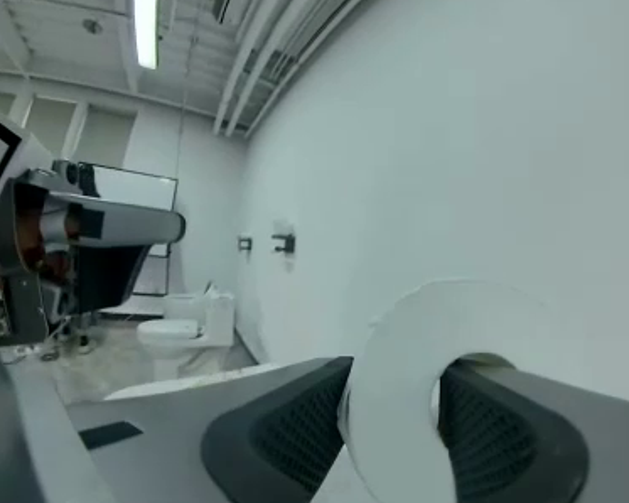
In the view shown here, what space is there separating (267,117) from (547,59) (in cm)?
266.7

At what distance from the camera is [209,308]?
160.5 cm

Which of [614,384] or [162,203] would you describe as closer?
[614,384]

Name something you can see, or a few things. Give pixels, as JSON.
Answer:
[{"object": "roll", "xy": [390, 372]}]

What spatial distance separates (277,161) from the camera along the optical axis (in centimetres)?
196.7

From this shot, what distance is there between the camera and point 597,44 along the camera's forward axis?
0.704ft

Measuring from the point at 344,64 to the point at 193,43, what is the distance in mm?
1790

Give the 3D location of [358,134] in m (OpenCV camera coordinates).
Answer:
(0.165, -0.492, 1.001)

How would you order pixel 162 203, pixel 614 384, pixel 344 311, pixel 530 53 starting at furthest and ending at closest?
pixel 162 203, pixel 344 311, pixel 530 53, pixel 614 384

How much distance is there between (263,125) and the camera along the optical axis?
2.656 m

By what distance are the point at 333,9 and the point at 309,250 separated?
1532mm

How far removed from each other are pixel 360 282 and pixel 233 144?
3050mm

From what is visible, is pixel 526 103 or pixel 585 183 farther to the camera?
pixel 526 103

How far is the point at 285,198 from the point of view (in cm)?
168.8

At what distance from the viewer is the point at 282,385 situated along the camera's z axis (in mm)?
88

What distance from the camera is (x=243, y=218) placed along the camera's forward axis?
9.266 feet

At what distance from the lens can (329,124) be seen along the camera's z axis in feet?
4.116

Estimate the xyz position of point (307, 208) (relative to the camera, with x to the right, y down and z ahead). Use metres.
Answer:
(-0.040, -0.224, 1.360)
